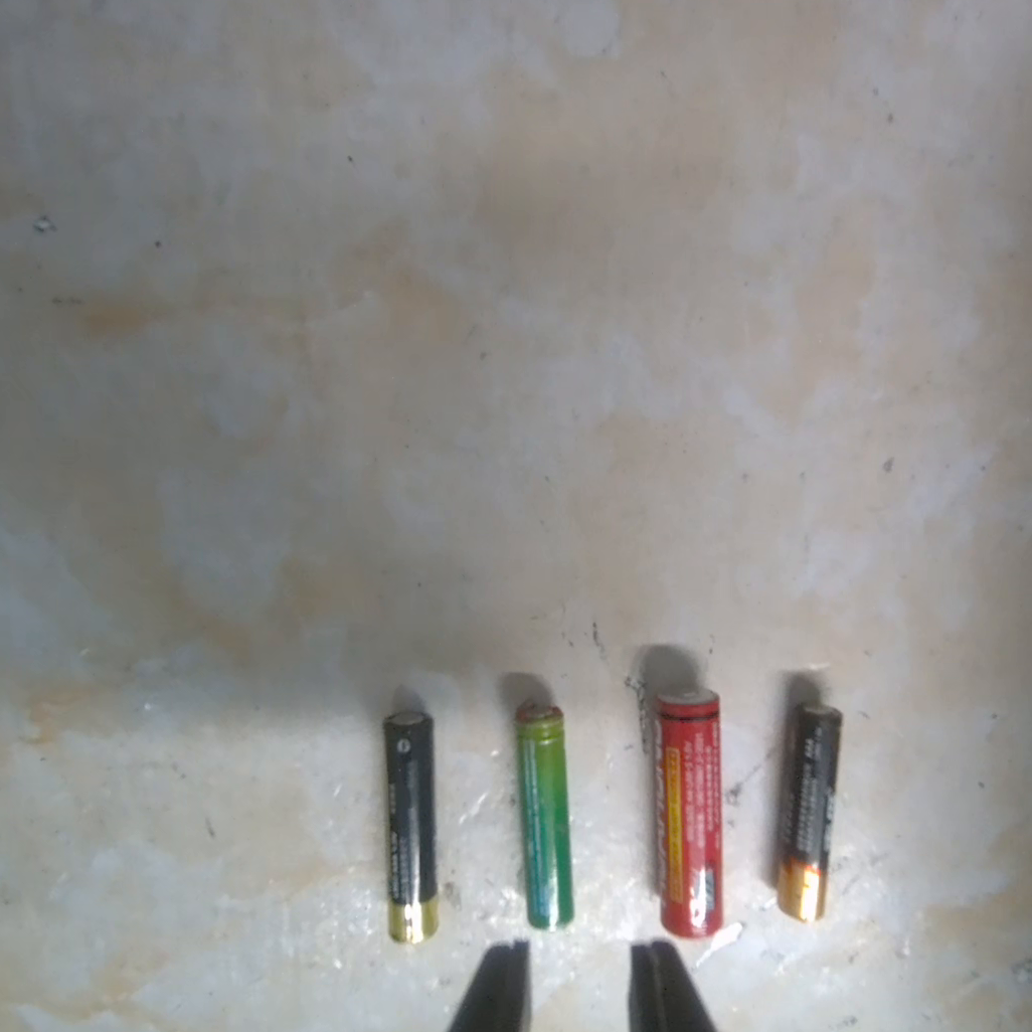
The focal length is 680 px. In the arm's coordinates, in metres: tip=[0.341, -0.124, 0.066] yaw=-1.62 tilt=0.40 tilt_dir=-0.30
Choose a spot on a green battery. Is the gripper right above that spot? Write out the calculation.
Green battery: pixel (537, 722)
Where the gripper would land: (575, 833)
Error right in the image: about -0.007 m
Error up in the image: about 0.023 m
Image right, in the arm's axes = (cos(yaw), sin(yaw)) = (cos(-1.62), sin(-1.62)) = (-0.049, -0.999)
Image up, in the arm's axes = (-sin(yaw), cos(yaw)) = (0.999, -0.049)
Move = error right * image right + error up * image up = -0.007 * (-0.049, -0.999) + 0.023 * (0.999, -0.049) = (0.023, 0.006) m
Target = tip + move = (0.341, -0.124) + (0.023, 0.006) = (0.364, -0.118) m
Distance to move = sqrt(0.023^2 + 0.006^2) = 0.024 m
Lined up (within 0.02 m)? 0.024 >= 0.02, so no
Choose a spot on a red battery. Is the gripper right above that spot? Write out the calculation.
Red battery: pixel (692, 709)
Where the gripper would land: (575, 833)
Error right in the image: about 0.023 m
Error up in the image: about 0.025 m
Image right, in the arm's axes = (cos(yaw), sin(yaw)) = (cos(-1.62), sin(-1.62)) = (-0.049, -0.999)
Image up, in the arm's axes = (-sin(yaw), cos(yaw)) = (0.999, -0.049)
Move = error right * image right + error up * image up = 0.023 * (-0.049, -0.999) + 0.025 * (0.999, -0.049) = (0.024, -0.024) m
Target = tip + move = (0.341, -0.124) + (0.024, -0.024) = (0.365, -0.148) m
Distance to move = sqrt(0.024^2 + (-0.024)^2) = 0.034 m
Lined up (within 0.02 m)? 0.034 >= 0.02, so no
